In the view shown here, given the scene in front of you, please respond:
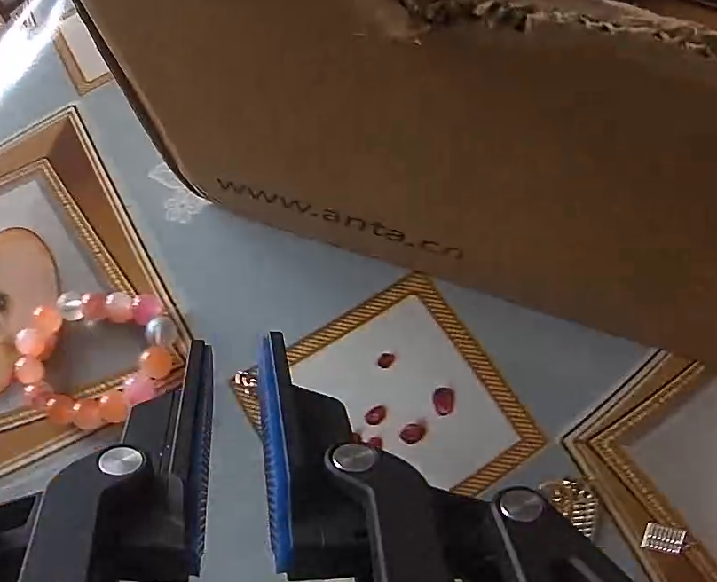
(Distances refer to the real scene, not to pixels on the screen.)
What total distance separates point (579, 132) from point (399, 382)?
0.091m

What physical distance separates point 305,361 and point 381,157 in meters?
0.069

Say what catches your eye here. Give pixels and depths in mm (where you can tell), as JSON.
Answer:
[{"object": "pink bead bracelet", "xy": [95, 361]}, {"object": "cardboard box", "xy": [547, 170], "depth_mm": 101}]

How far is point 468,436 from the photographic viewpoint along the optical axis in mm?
151

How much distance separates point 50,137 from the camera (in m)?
0.193

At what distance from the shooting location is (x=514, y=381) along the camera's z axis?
0.157 metres

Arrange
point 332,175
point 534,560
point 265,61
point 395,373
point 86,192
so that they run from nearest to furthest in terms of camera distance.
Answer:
1. point 534,560
2. point 265,61
3. point 332,175
4. point 395,373
5. point 86,192

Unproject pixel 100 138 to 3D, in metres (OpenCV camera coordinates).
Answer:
(-0.101, -0.060, 0.192)

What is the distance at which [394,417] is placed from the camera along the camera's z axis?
0.154 m

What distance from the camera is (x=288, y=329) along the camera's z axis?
0.539 ft

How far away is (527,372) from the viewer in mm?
158

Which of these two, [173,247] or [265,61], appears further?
[173,247]

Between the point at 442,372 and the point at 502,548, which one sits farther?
the point at 442,372

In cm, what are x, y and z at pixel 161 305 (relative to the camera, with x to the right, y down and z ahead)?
(-6.2, 0.5, 16.6)

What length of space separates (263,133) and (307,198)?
0.086 ft

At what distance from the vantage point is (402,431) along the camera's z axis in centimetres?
15.3

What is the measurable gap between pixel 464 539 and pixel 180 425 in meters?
0.052

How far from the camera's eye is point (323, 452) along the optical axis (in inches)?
3.50
